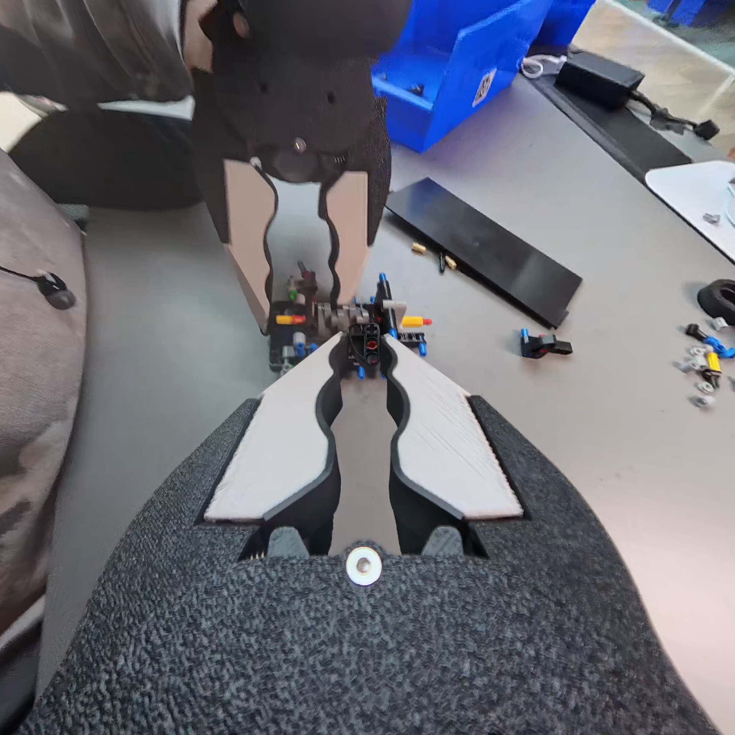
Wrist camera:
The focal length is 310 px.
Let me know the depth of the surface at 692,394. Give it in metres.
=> 0.235
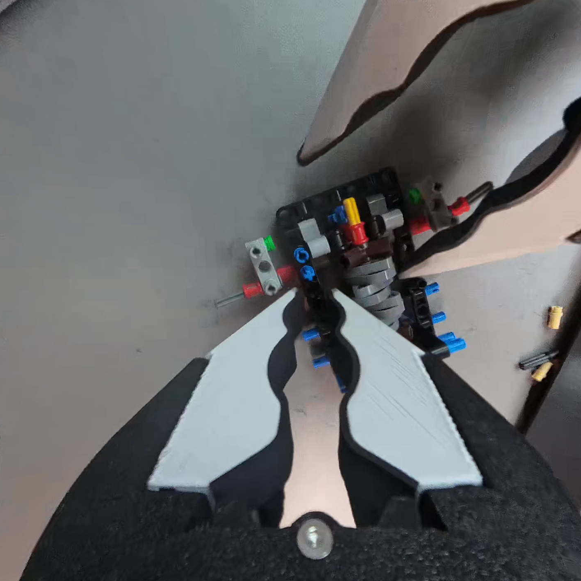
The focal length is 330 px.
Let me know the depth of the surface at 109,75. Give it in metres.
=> 0.148
